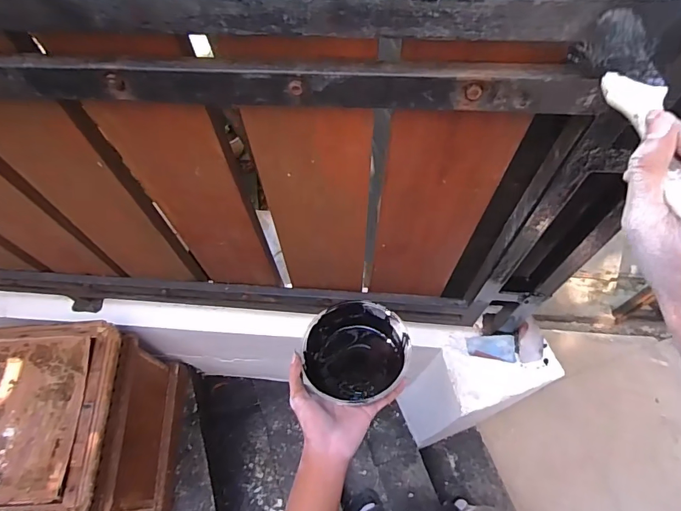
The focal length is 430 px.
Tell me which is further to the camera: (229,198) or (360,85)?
(229,198)

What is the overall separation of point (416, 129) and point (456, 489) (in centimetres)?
156.0

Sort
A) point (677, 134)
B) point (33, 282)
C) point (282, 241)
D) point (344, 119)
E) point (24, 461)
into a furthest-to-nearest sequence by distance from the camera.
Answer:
1. point (33, 282)
2. point (24, 461)
3. point (282, 241)
4. point (344, 119)
5. point (677, 134)

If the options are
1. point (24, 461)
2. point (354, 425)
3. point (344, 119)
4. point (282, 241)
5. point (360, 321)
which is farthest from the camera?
point (24, 461)

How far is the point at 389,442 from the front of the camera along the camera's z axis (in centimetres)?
149.1

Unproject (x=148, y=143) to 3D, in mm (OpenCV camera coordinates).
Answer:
(-228, -132, 518)

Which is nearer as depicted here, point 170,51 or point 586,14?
point 586,14

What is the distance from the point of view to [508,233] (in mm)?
616

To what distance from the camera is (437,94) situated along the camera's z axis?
40.1cm

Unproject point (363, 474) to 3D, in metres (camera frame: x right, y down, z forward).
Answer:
(0.078, 0.745, 1.441)

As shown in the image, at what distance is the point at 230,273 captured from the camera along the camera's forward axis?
85.8 centimetres

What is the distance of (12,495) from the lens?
2.503ft

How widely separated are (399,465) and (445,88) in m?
1.371

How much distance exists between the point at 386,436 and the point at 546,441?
2.476 ft

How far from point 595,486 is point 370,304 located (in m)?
1.734

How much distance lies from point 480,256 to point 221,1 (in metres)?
0.559

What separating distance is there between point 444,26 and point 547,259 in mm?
518

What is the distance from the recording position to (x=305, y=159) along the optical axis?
1.711 feet

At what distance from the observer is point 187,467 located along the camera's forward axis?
118.3 centimetres

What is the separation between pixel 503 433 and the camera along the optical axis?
177.1 centimetres

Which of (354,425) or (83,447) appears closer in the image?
(354,425)

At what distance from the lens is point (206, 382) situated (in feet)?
4.613

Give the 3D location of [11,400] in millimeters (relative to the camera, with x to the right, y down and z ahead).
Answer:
(-662, 293, 851)
